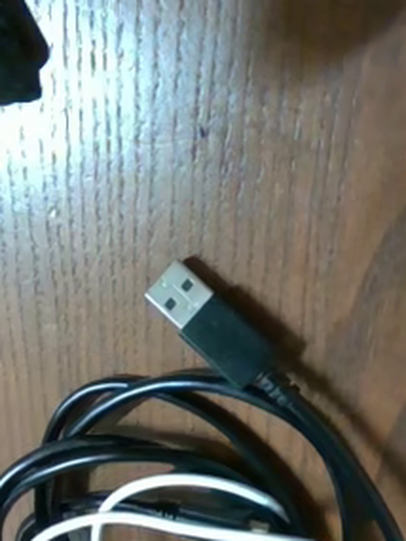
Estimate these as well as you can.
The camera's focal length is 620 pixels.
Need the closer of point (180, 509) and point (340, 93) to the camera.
Point (340, 93).
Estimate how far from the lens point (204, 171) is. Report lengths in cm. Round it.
~15 cm.
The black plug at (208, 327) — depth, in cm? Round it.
~15 cm.
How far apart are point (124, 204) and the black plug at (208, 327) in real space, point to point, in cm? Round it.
~4 cm.
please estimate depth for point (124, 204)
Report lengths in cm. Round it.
~16 cm.
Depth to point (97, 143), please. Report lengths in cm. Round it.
~15 cm.
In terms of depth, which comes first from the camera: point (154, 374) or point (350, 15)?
Point (350, 15).
